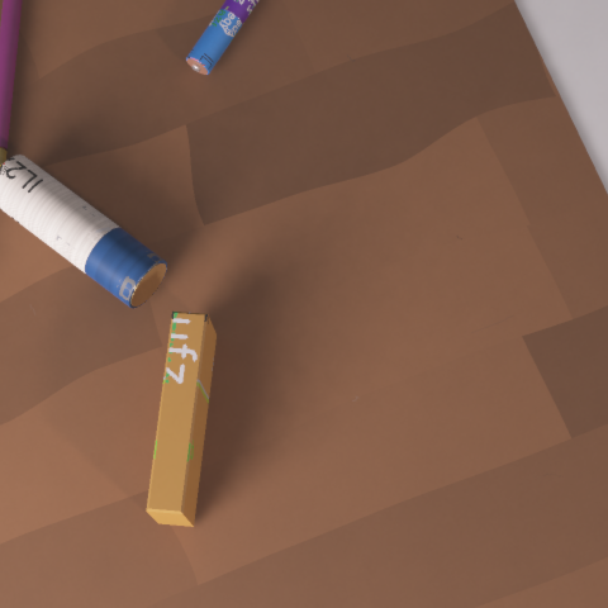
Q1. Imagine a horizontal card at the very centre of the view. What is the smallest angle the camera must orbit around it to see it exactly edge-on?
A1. about 71 deg

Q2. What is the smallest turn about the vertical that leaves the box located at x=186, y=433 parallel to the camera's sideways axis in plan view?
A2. about 85 deg

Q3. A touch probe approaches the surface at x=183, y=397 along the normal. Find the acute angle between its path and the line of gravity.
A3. about 0 deg

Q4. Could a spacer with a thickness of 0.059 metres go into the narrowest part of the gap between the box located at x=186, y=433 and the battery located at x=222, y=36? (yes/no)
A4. yes

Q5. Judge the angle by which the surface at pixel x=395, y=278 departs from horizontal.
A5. about 0 deg

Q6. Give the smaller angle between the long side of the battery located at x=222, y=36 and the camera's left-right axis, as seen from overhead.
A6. about 59 deg

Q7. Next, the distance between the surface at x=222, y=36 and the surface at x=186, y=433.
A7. about 0.160 metres

